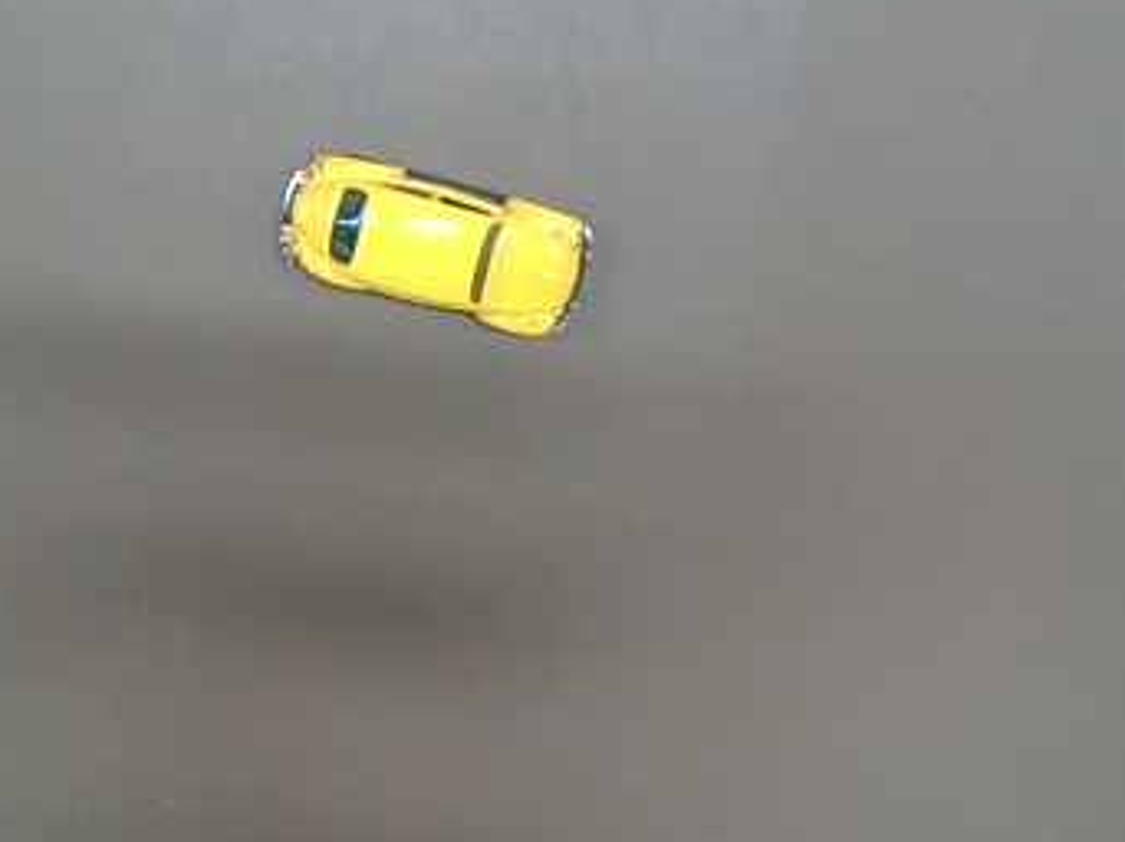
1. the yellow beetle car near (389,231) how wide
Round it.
5 centimetres
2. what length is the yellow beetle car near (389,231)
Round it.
11 centimetres
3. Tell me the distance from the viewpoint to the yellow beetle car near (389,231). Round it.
44 centimetres
